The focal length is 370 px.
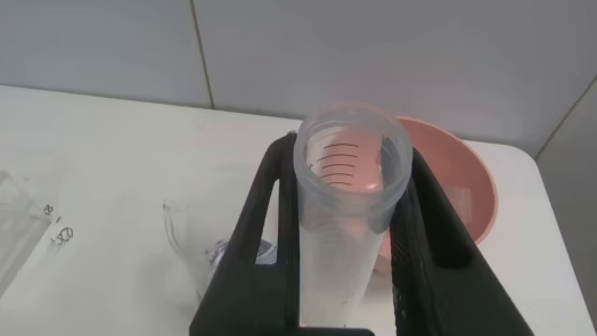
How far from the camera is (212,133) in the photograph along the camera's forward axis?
43.6 cm

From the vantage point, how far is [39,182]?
1.270 feet

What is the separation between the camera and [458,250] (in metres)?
0.082

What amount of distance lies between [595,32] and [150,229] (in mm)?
443

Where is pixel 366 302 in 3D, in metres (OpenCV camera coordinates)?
(0.057, 0.112, 0.307)

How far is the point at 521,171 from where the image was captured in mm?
407

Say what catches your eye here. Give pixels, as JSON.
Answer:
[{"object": "tube", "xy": [341, 240]}]

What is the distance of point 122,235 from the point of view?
34.7 centimetres

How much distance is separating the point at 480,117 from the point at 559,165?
13.2cm

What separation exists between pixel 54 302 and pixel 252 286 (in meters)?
0.310

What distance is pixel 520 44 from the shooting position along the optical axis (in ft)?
1.113

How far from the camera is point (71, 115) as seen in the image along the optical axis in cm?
45.4

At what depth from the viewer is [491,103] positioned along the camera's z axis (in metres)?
0.393

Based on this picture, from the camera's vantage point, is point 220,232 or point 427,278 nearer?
point 427,278

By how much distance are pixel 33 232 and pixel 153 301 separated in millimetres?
135

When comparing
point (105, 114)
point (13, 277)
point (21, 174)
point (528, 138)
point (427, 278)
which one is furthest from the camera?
point (105, 114)

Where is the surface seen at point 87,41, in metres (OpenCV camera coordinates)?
(-0.236, -0.142, 0.418)

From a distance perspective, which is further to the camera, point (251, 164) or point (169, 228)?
point (251, 164)
